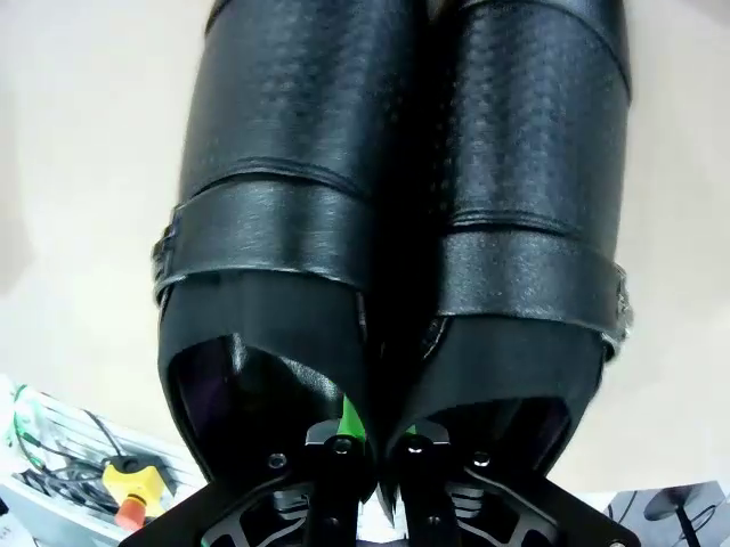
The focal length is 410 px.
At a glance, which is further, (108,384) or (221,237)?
(108,384)

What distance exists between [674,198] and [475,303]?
145 mm

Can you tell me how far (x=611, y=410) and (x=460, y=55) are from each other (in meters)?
0.217

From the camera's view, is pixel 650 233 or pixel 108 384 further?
pixel 108 384

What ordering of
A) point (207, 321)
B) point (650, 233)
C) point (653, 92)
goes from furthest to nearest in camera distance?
point (650, 233), point (653, 92), point (207, 321)

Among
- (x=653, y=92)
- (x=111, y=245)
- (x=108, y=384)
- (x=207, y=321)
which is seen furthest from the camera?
(x=108, y=384)

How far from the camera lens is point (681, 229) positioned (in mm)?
165

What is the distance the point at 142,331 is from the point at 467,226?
0.201 meters

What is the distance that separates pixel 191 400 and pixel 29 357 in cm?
25.2

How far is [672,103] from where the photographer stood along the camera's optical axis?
141mm

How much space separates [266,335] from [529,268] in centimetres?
6.7

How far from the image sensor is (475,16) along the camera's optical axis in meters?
0.109

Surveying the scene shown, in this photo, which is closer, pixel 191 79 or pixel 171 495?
pixel 191 79

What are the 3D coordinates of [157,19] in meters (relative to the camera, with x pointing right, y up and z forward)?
(-0.097, 0.122, 0.148)

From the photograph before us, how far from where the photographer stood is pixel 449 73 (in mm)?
116

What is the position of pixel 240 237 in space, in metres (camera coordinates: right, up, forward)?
(-0.032, 0.011, 0.100)

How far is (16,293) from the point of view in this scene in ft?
0.731

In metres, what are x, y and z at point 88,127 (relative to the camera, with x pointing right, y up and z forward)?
(-0.146, 0.081, 0.171)

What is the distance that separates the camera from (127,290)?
20.9cm

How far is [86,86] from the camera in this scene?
0.162m

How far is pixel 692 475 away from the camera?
234mm

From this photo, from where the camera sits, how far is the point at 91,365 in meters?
0.238

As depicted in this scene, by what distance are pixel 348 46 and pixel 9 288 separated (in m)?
0.291
